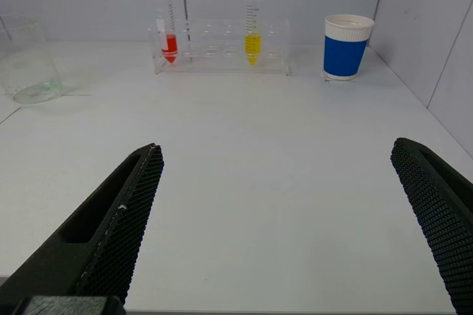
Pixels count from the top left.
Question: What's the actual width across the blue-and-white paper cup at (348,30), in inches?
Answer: 2.5 in.

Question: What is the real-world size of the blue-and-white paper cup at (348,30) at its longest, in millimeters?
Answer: 110 mm.

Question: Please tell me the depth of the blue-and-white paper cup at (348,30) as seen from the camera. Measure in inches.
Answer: 18.2 in.

